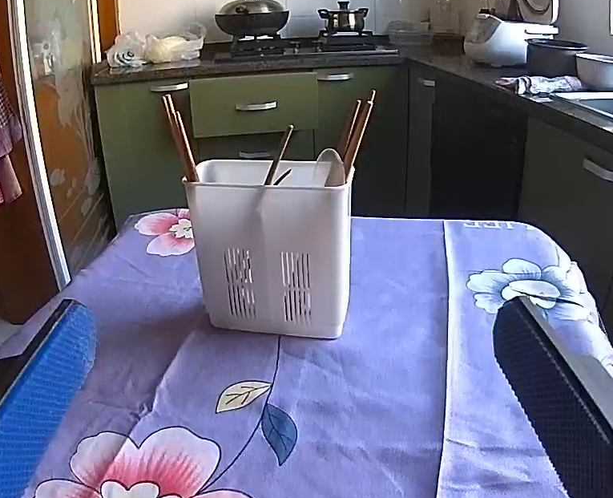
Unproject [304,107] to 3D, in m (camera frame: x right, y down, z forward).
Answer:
(-0.008, -0.522, 1.774)

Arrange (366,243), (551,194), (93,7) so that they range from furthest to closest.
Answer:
(93,7) > (551,194) > (366,243)

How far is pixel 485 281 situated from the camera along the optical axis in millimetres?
537

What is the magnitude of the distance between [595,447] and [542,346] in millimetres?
27

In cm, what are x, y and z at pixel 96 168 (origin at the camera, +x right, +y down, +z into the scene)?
(-85.0, -30.9, 185.3)

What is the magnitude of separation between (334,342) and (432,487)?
0.601 feet

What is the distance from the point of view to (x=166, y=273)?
578mm

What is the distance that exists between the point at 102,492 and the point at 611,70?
1412 mm

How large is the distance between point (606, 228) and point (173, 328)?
81.7cm

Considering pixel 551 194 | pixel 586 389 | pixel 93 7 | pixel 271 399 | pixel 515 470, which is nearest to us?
pixel 586 389

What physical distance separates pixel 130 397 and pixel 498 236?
48.9 cm

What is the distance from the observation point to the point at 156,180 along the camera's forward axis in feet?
6.37

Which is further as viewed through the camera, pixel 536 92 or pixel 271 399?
pixel 536 92

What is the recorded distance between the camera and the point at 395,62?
5.984 feet

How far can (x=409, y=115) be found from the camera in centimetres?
192.6

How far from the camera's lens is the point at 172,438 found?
1.171ft

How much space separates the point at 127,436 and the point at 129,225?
1.366ft

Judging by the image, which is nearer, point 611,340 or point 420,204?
point 611,340

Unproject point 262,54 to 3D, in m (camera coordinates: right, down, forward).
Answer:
(-0.177, -0.781, 1.877)

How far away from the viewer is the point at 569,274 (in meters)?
0.53

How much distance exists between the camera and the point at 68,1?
4.870ft

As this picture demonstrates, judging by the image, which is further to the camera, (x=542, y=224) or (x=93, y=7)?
(x=93, y=7)

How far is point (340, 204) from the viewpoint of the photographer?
392mm
